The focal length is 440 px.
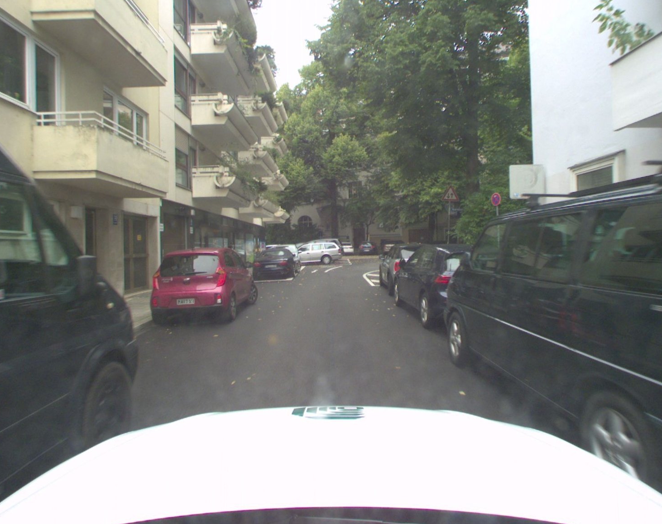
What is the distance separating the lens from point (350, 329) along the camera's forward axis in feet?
24.4

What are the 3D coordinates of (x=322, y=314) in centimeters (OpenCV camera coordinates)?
(-21, 106, 899)

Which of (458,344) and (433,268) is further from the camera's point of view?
(433,268)

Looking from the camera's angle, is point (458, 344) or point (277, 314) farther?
point (277, 314)

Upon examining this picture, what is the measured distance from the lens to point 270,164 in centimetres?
2710

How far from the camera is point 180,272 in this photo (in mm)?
8400

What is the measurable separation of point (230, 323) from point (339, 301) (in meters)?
3.32

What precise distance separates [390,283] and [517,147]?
12.6 meters

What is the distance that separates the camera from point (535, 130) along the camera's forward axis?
11.4 m

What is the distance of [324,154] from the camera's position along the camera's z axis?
42542 mm

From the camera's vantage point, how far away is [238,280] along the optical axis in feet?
27.8

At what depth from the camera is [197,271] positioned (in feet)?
27.7

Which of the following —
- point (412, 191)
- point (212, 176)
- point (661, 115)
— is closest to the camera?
point (661, 115)

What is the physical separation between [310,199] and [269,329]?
4276cm

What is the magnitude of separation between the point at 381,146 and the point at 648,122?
1577cm

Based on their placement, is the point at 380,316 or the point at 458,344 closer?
the point at 458,344

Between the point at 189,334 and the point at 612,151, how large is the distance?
8622 mm

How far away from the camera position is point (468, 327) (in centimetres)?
531

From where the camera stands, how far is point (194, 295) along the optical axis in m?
8.40

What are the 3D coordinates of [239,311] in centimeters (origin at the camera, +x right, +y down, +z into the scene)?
(-179, 95, 850)

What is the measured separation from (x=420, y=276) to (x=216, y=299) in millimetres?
3875

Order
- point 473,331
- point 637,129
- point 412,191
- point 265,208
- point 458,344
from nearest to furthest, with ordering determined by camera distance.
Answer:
point 473,331 < point 458,344 < point 637,129 < point 265,208 < point 412,191

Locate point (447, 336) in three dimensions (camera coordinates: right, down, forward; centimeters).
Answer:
(148, 94, 572)
